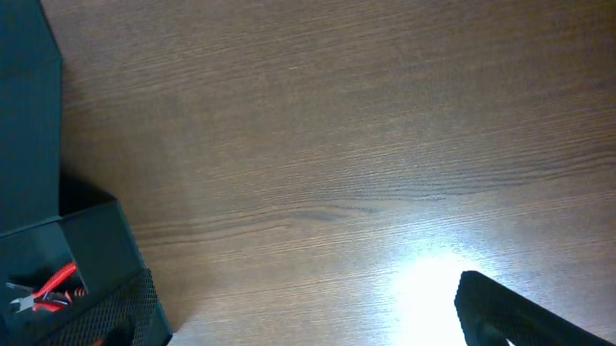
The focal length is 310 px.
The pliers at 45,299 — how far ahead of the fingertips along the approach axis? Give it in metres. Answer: 0.19 metres
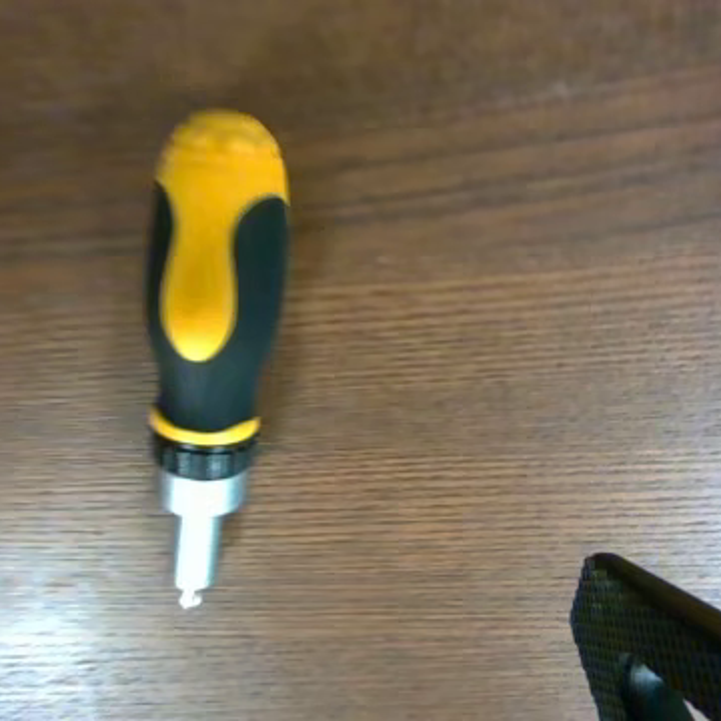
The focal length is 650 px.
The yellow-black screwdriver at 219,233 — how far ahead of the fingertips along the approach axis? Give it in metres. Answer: 0.05 metres
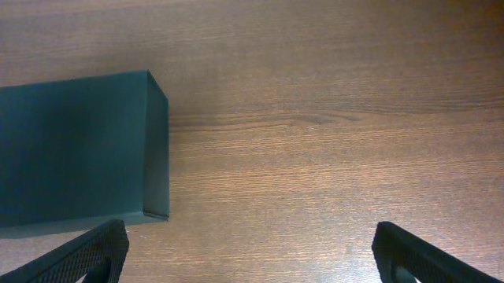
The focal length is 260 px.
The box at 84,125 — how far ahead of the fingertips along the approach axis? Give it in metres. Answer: 0.21 metres
